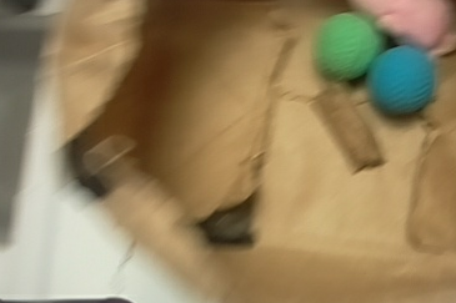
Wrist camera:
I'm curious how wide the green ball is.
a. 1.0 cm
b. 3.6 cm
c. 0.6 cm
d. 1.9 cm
b.
